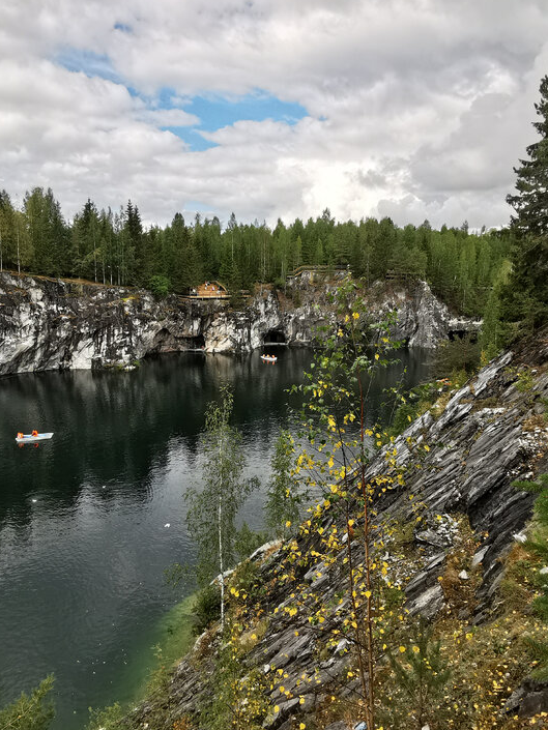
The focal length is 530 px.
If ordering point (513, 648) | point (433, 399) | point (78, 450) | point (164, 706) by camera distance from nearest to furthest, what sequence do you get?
point (513, 648)
point (164, 706)
point (433, 399)
point (78, 450)

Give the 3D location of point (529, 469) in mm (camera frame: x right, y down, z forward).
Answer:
(7121, 2943, 14693)

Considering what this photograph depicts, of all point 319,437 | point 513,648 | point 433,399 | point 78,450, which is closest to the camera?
point 319,437

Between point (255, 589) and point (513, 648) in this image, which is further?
point (255, 589)

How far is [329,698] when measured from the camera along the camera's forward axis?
1185 cm

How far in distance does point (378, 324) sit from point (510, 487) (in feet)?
33.7

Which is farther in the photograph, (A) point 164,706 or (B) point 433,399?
(B) point 433,399

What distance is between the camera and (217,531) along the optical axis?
92.9ft

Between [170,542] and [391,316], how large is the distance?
107 feet

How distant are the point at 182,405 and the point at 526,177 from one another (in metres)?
53.9

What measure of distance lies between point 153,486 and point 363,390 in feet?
135

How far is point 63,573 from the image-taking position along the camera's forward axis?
108ft

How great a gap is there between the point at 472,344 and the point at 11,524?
44.0 metres

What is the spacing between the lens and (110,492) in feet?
146

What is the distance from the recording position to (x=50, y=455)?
5250 centimetres

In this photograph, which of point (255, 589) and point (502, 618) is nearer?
point (502, 618)

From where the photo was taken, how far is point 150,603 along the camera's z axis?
29695 mm

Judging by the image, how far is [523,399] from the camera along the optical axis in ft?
64.6

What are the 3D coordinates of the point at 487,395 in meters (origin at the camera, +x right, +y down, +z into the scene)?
(9.13, 1.33, 22.59)

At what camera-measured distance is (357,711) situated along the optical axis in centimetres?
1047

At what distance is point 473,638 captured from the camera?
1057cm

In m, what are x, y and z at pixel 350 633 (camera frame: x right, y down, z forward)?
(1.84, 6.48, 12.65)

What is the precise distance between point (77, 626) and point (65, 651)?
1962mm
